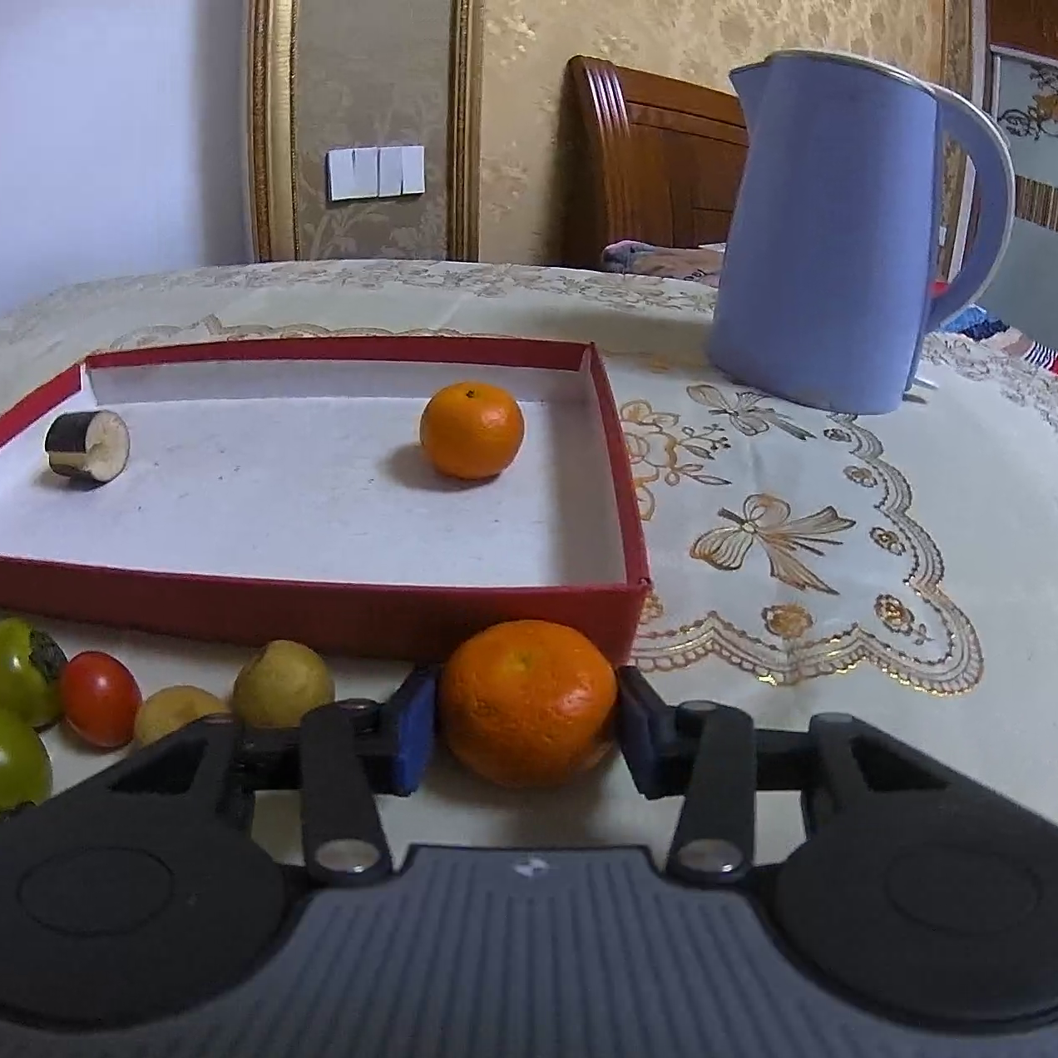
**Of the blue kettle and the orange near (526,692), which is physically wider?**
blue kettle

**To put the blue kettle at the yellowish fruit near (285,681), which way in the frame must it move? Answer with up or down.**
down

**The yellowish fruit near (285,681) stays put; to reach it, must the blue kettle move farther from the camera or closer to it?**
closer

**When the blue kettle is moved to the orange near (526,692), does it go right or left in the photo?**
left

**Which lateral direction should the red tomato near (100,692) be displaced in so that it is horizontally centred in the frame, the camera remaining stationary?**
right

